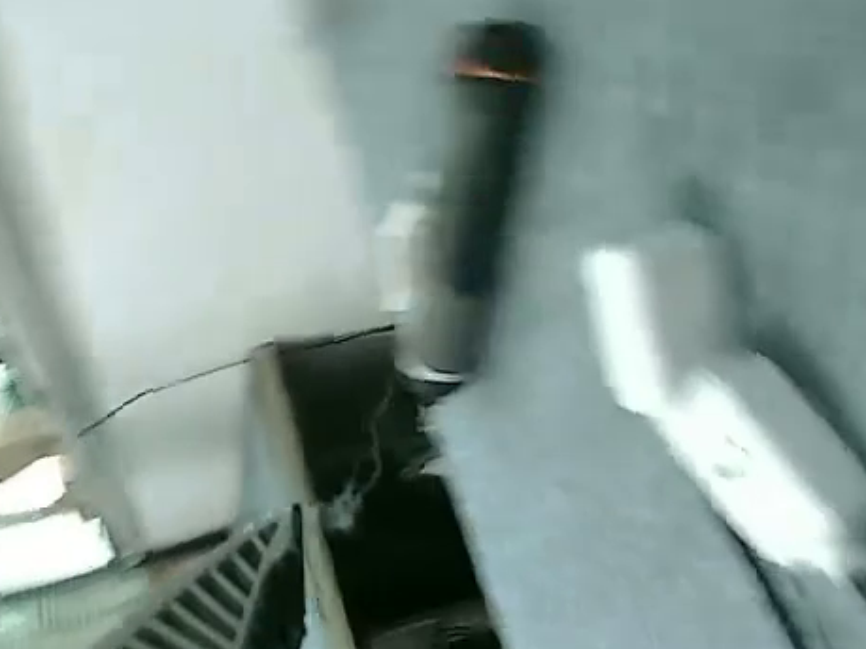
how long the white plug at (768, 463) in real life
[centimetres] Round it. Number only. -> 6
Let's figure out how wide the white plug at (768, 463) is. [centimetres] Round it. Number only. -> 4
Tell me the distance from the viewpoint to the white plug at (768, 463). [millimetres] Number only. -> 207
